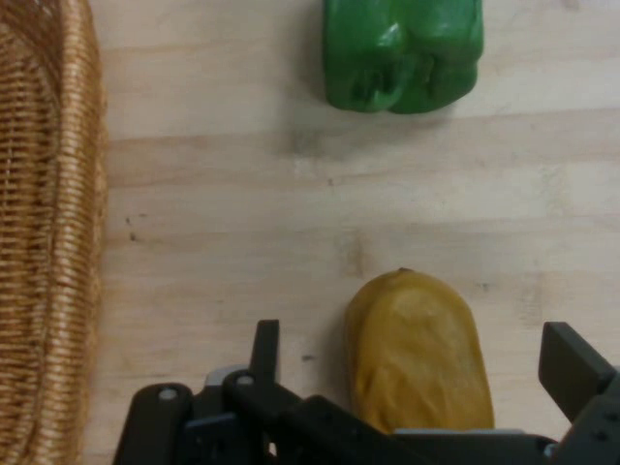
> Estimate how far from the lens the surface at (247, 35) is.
The camera sees the surface at (247, 35) at a depth of 0.301 metres.
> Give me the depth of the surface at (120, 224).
In this image, the depth of the surface at (120, 224) is roughly 0.286 metres.
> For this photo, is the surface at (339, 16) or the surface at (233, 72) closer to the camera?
Depth-wise, of the surface at (339, 16) and the surface at (233, 72), the nearer is the surface at (339, 16).
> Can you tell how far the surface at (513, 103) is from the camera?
From the viewpoint of this photo, the surface at (513, 103) is 0.281 metres away.
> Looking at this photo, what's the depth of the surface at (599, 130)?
From the lens, the surface at (599, 130) is about 0.274 metres away.
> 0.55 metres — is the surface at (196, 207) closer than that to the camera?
yep
